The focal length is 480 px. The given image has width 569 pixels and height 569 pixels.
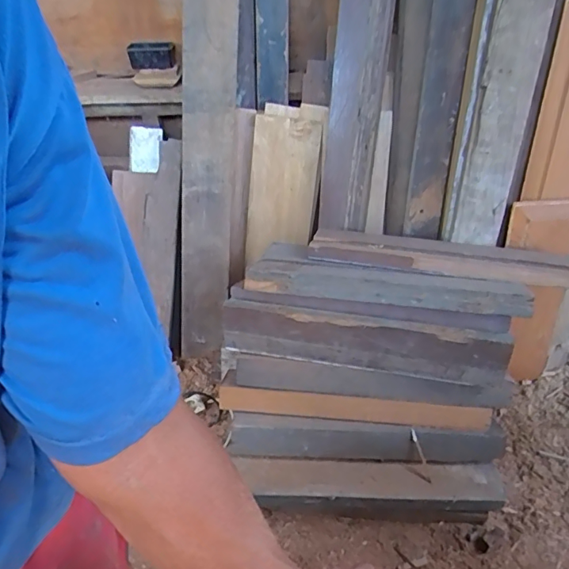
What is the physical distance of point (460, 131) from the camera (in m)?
1.14

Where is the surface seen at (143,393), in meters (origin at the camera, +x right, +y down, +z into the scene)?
(-0.085, 0.066, 0.287)

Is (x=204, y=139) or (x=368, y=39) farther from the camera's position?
(x=204, y=139)

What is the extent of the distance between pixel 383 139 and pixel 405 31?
0.27 m

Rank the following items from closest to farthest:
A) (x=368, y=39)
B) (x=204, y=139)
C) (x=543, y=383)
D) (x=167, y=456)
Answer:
1. (x=167, y=456)
2. (x=368, y=39)
3. (x=204, y=139)
4. (x=543, y=383)

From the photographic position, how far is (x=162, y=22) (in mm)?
1348

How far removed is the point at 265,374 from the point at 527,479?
773 millimetres

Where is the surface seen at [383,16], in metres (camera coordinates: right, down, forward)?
(0.222, -0.600, 1.065)

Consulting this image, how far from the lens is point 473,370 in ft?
3.57

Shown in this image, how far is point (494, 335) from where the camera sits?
107.2cm

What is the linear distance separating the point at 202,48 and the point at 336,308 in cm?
73.1

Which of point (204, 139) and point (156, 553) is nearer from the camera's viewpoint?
point (156, 553)

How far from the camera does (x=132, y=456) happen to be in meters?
0.29

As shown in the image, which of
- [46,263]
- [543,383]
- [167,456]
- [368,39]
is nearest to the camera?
[46,263]

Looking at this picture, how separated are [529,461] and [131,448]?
1351 millimetres

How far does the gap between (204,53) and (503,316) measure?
0.96m

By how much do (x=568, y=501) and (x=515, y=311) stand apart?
0.58 meters

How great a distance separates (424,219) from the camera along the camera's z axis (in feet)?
4.34

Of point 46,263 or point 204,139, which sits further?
point 204,139

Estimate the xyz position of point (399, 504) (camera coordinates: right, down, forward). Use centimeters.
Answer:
(27.1, 51.6, 111.8)

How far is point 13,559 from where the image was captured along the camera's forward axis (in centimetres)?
47.5

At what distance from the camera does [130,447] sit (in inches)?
11.53

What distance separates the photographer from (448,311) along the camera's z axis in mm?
1087
